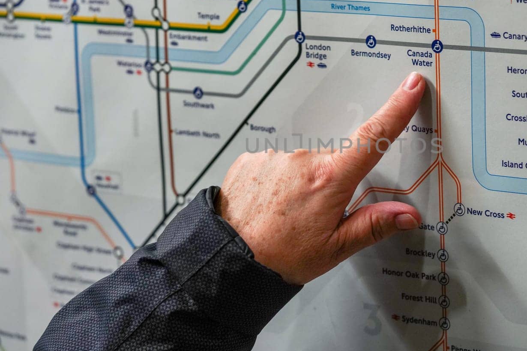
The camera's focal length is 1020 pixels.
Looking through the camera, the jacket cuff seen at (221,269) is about 94.6 cm away.
